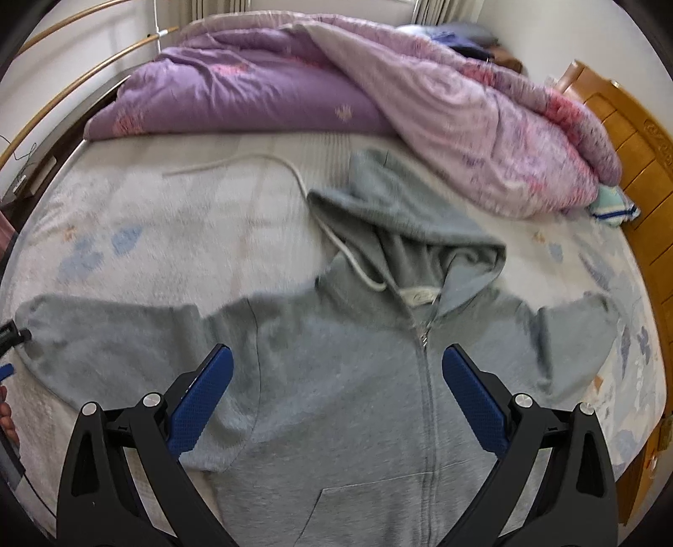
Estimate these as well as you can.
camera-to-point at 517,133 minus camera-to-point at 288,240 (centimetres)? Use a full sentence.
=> The additional distance from the camera to the point at 517,133, beyond the point at 288,240, is 10.6 cm.
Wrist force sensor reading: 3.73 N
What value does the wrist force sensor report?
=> 3.73 N
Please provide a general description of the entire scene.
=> A grey hooded garment lies spread out on a bed covered with a pale patterned sheet, with purple and pink bedding bunched at the far side. A wooden bed frame is visible on the right. Two black gripper fingers with blue pads extend into the foreground, and part of another device and a person's fingers are visible at the left edge.
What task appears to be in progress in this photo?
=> The gripper appears to be positioned to handle or fold a garment laid out on a bed.
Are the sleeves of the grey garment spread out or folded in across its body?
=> The sleeves are spread out to either side.
